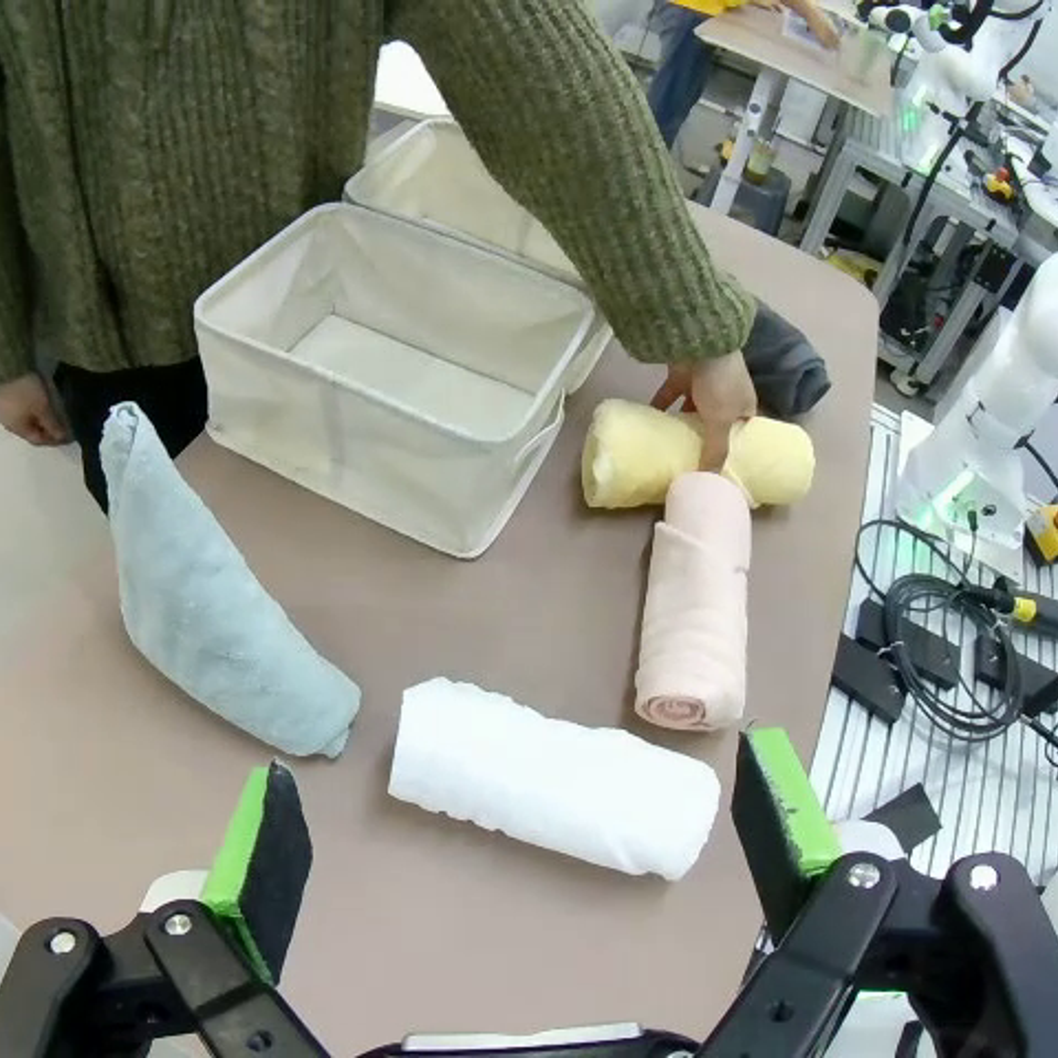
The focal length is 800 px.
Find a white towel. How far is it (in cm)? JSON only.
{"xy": [596, 794], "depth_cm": 47.5}
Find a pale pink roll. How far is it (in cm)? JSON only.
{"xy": [697, 578], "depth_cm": 57.8}
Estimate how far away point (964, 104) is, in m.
1.834
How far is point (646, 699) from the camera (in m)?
0.541
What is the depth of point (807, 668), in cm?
62.9
